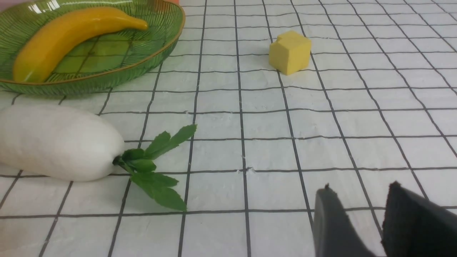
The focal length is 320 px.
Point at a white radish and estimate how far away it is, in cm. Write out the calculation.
Pixel: (61, 144)
Endpoints: (53, 177), (66, 107)
Span in the image = sqrt((66 - 53)^2 + (177 - 107)^2) = 71 px
True span: about 6.0 cm
Distance = focal length * true span / span in the image = 320 * 6.0 / 71 = 27.0 cm
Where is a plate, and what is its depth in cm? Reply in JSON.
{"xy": [116, 56], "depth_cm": 43.5}
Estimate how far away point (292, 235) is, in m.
0.243
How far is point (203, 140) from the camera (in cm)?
31.8
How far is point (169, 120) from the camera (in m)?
0.341
